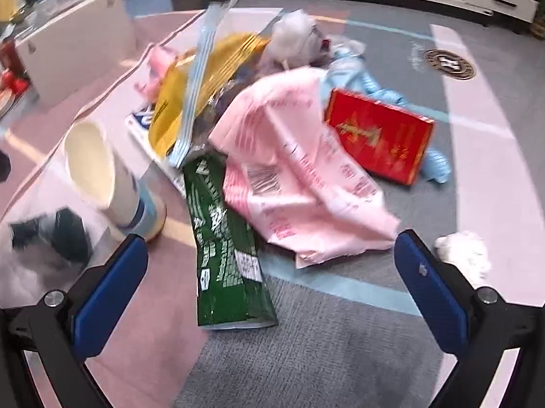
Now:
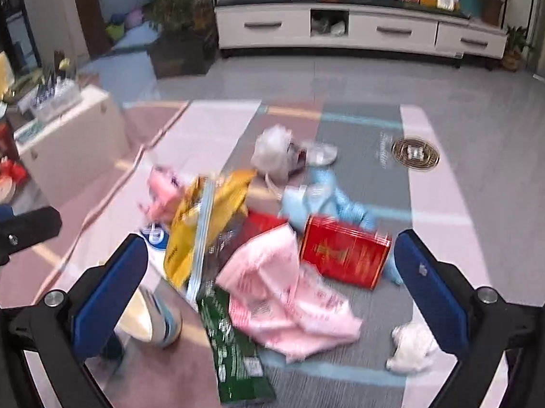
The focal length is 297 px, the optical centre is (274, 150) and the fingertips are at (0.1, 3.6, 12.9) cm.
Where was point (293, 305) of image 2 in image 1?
[312, 167]
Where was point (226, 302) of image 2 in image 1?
[222, 179]
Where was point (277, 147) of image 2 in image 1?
[298, 28]
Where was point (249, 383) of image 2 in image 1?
[241, 294]
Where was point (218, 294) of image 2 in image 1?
[213, 168]
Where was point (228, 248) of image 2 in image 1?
[229, 96]
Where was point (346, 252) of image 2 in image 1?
[378, 134]
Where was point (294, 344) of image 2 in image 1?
[309, 239]
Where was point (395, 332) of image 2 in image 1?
[439, 242]
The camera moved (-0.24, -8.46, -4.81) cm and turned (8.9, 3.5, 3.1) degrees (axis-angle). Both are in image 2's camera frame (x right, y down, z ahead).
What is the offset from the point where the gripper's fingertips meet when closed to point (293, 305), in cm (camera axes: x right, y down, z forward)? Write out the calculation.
In image 1: (312, 167)
Lens distortion: too large to triangulate
Depth by eye ≈ 21.6 cm
Right of the camera ≈ 1.6 cm
Down from the camera ≈ 12.5 cm
Offset = (right, down, depth) - fingertips = (1.6, 12.5, 21.6) - (0.1, 3.6, 12.9) = (1.5, 8.9, 8.7) cm
Between the fingers? no
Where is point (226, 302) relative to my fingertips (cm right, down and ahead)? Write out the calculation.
In image 1: (222, 179)
Lens distortion: too large to triangulate
Depth by eye ≈ 24.3 cm
Right of the camera ≈ -4.3 cm
Down from the camera ≈ 13.9 cm
Offset = (right, down, depth) - fingertips = (-4.3, 13.9, 24.3) - (0.1, 3.6, 12.9) = (-4.4, 10.3, 11.4) cm
Between the fingers? no
